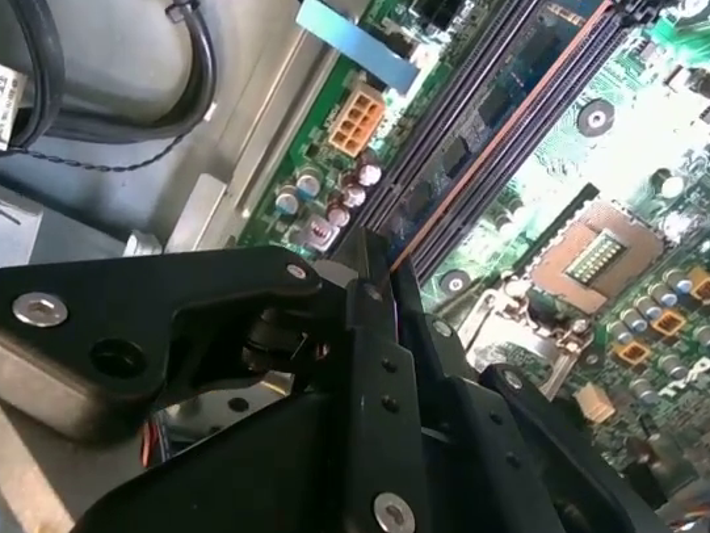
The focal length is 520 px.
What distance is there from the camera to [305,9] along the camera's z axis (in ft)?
0.447

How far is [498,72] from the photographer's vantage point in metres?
0.154

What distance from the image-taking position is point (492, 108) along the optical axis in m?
0.160

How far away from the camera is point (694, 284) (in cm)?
19.4

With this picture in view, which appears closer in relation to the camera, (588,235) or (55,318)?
(55,318)

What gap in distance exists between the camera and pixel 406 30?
0.151 meters

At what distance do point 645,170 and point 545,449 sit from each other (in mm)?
123

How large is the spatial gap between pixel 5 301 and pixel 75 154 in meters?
0.135

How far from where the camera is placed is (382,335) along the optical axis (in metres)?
0.100

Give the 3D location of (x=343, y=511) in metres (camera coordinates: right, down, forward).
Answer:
(-0.001, 0.029, 0.060)

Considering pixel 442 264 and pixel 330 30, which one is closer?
pixel 330 30

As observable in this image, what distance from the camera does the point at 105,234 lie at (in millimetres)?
191

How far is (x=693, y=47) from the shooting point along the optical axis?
156 millimetres

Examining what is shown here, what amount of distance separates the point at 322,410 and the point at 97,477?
3.4 centimetres

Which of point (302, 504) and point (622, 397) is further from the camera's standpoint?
point (622, 397)

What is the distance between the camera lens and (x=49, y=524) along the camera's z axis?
0.058 metres

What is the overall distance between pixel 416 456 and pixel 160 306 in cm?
4.5

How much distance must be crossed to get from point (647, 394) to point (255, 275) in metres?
0.197

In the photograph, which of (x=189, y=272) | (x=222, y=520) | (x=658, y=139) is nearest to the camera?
(x=222, y=520)

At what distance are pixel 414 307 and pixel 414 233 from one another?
52 millimetres

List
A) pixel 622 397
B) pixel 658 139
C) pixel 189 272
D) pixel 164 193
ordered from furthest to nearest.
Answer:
1. pixel 622 397
2. pixel 164 193
3. pixel 658 139
4. pixel 189 272

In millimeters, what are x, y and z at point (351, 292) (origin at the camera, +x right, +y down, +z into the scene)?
(-1, 6, 119)

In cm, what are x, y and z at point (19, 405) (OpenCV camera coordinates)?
(-4.2, 1.7, 6.4)
